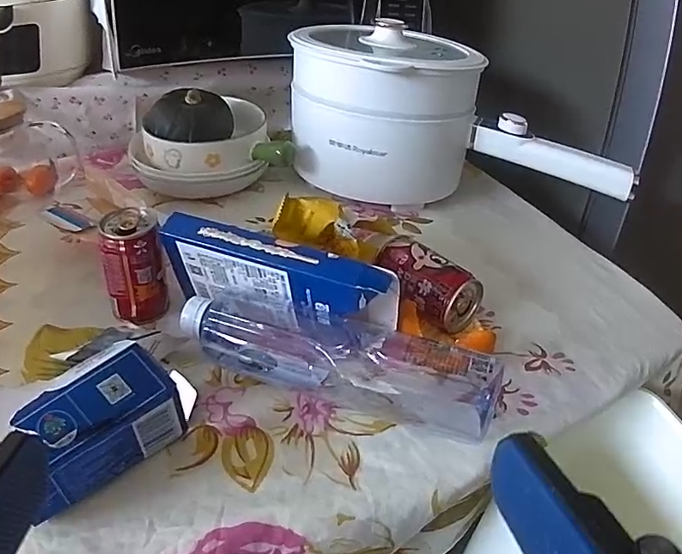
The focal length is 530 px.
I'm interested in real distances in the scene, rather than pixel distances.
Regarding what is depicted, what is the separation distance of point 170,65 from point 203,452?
52.7 centimetres

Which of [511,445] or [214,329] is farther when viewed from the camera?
[214,329]

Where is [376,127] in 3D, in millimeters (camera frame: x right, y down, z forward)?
(39, -155, 536)

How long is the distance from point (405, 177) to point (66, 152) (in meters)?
0.472

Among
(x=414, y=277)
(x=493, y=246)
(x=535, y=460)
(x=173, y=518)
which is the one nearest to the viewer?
(x=535, y=460)

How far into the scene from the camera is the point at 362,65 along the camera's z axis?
495 mm

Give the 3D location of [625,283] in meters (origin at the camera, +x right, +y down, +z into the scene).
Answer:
(0.318, 0.006, 0.526)

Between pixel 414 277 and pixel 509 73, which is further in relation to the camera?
pixel 509 73

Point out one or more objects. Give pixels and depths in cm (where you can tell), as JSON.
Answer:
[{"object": "flowered tablecloth", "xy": [258, 522], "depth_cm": 28.1}, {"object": "crushed blue carton", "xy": [99, 428], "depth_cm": 26.5}, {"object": "upright red can", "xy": [133, 264], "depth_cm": 38.2}, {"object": "long blue carton", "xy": [275, 273], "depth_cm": 36.0}, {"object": "clear plastic bottle", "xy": [344, 363]}, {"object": "yellow wrapper", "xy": [313, 222], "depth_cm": 41.9}]

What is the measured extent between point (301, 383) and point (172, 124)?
1.134ft

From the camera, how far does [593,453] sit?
51.0 cm

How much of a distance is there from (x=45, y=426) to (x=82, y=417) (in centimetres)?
2.3

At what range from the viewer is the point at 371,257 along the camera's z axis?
1.461 ft

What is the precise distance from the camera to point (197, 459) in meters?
0.315

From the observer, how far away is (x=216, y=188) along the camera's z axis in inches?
22.55

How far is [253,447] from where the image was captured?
330mm

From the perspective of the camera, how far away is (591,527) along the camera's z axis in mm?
78

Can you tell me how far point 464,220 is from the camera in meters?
0.607
